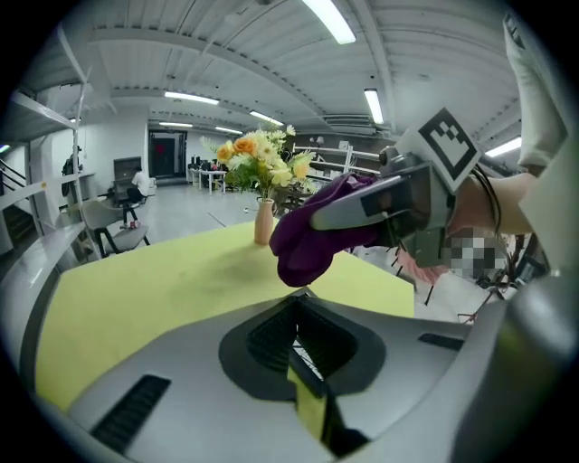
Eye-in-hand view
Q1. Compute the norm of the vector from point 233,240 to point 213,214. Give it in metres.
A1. 2.67

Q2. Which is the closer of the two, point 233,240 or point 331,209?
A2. point 331,209

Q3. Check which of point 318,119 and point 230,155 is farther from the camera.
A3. point 318,119

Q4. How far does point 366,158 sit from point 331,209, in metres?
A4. 4.60

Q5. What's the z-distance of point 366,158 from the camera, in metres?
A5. 3.53

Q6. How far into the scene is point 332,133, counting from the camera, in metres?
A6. 3.94

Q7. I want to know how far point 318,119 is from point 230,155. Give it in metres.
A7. 4.76

